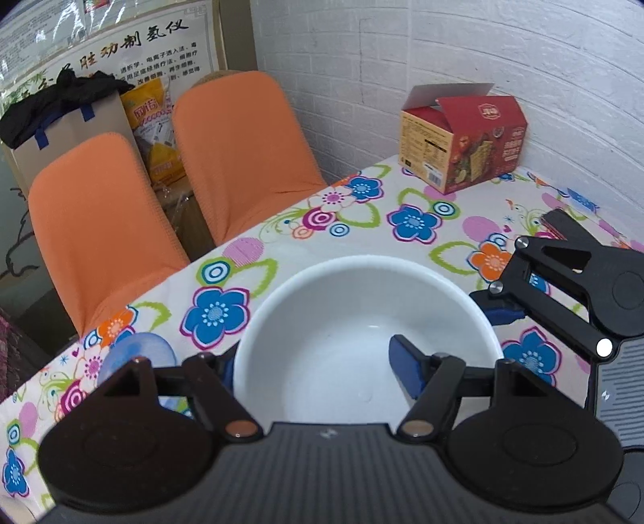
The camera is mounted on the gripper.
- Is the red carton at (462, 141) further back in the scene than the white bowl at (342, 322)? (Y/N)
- Y
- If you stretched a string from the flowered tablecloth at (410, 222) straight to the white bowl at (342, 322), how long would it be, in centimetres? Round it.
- roughly 29 cm
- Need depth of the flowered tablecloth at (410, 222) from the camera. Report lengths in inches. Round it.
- roughly 16 in
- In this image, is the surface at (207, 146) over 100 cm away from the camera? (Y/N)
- N
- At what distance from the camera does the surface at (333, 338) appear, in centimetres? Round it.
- roughly 14 cm
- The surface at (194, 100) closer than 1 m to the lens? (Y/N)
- Y
